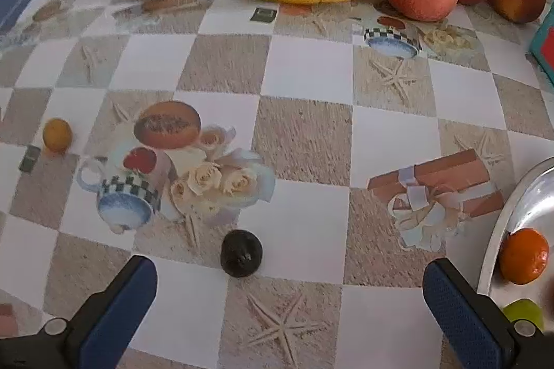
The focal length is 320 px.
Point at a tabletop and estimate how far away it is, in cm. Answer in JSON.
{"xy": [308, 88], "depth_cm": 23.1}
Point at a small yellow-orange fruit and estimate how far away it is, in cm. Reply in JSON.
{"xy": [57, 135], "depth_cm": 19.9}
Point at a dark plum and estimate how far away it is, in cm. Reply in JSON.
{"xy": [241, 252], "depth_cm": 16.4}
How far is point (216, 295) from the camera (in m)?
0.174
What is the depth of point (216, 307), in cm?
17.1
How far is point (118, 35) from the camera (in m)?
0.261
